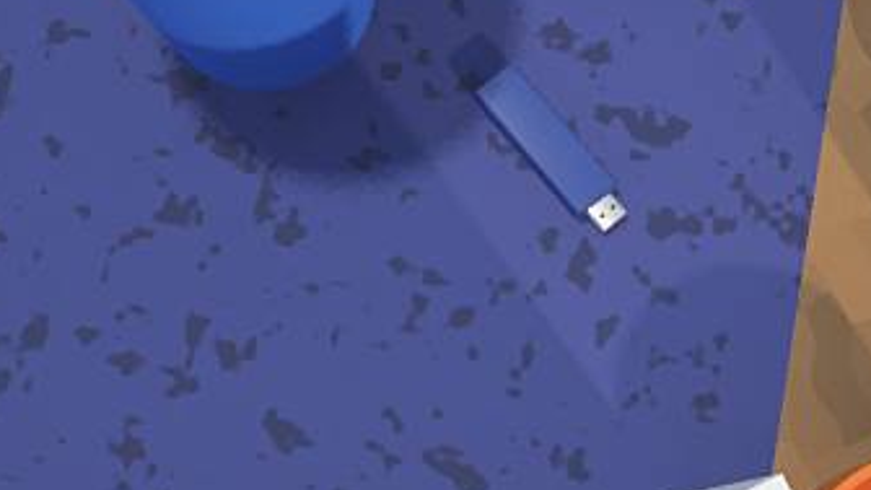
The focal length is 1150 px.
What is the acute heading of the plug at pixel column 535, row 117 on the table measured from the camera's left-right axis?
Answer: 51 deg
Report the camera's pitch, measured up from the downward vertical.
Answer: 15 deg
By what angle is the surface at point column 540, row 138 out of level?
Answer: 1 deg
